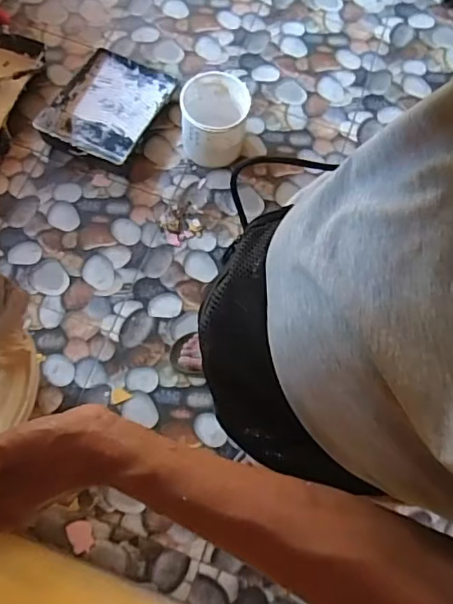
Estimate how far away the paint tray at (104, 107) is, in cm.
155.6
